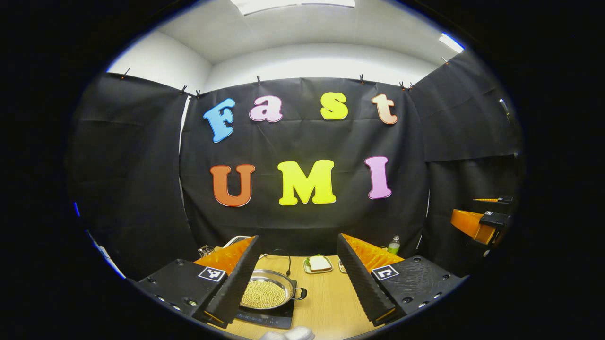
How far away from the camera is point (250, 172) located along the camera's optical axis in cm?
83.9

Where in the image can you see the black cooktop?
[272, 318]

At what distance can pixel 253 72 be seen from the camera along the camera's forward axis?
1146mm

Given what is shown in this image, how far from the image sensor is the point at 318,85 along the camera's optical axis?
2.808ft

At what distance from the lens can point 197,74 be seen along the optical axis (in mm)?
1065

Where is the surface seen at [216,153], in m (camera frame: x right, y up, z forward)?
(-0.532, 0.127, 0.840)

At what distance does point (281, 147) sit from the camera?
2.797 feet

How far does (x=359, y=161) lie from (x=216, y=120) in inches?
38.04

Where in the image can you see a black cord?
(288, 273)

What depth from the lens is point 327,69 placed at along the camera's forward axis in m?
0.952

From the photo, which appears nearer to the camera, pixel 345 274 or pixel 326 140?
pixel 345 274

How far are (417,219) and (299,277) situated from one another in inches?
31.16

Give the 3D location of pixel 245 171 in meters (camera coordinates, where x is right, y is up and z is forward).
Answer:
(-0.322, 0.002, 0.839)

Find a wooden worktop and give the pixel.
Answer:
(326, 302)

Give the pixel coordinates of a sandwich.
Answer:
(319,264)

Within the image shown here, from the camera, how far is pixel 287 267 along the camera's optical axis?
0.613 meters

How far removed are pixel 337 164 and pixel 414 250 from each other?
0.889 metres

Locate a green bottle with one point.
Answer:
(393, 245)

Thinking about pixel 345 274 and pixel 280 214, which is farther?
pixel 280 214

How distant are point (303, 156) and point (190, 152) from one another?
0.769 metres

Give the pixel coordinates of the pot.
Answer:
(265, 293)

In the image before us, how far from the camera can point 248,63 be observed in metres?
1.170
